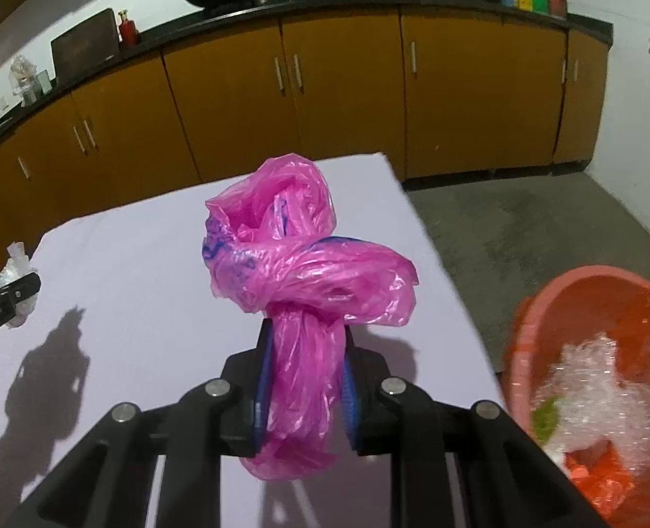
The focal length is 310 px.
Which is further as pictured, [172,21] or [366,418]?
[172,21]

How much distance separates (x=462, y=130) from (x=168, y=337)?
1185 mm

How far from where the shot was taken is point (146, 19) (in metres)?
0.95

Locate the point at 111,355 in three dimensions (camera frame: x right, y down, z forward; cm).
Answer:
(-18.2, 8.1, 21.6)

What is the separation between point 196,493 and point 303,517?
0.13m

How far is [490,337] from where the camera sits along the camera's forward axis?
745 millimetres

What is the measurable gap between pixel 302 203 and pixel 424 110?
1.05 metres

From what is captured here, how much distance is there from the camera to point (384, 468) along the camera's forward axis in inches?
5.79

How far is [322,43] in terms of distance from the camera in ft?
2.56

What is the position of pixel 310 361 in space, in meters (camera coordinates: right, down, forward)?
(-0.004, 0.033, 0.103)

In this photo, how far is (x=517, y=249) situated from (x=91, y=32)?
2.09 meters

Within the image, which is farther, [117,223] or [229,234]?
[117,223]

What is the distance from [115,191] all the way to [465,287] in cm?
129.6

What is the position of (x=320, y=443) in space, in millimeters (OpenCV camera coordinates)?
(-1, 62, 95)

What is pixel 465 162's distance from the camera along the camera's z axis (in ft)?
3.73

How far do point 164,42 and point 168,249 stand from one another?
0.81m

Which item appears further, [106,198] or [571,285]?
[106,198]

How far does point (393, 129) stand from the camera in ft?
3.32

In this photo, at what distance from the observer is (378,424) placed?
0.227 feet

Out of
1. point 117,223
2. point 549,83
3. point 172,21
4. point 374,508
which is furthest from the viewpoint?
point 172,21

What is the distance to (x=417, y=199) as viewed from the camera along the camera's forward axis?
1.19 meters

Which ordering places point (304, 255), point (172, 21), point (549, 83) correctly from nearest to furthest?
point (304, 255), point (549, 83), point (172, 21)

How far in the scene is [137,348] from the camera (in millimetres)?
221
